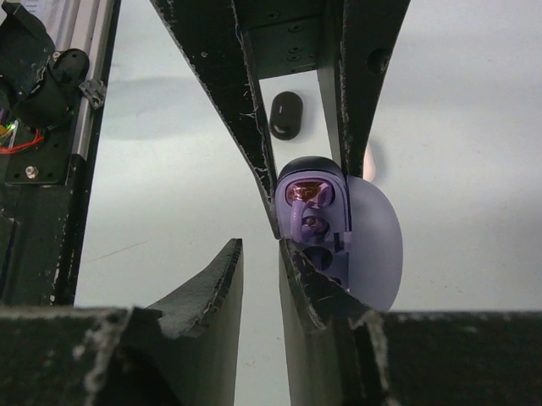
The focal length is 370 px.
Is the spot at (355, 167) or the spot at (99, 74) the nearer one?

the spot at (355, 167)

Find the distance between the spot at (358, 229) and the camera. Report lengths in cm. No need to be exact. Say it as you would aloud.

twelve centimetres

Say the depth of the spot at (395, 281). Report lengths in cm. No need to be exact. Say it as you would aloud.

thirteen centimetres

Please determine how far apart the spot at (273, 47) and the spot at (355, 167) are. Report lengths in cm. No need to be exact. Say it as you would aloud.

six centimetres

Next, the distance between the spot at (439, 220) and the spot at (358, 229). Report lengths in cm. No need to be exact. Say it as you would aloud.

thirty-five centimetres

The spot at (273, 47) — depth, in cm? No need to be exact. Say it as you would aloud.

fourteen centimetres

